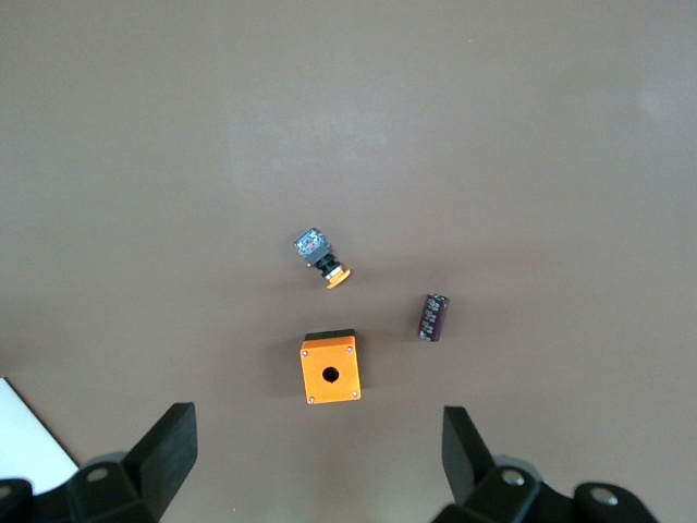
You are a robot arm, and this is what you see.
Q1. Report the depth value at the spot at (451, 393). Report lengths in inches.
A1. about 24.6 in

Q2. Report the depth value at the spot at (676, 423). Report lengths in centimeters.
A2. about 63.2 cm

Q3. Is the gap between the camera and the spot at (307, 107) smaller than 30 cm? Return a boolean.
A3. false

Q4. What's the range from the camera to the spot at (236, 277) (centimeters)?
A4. about 59.6 cm

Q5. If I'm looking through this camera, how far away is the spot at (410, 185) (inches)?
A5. about 22.6 in

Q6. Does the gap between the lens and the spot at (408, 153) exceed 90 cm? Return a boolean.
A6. false

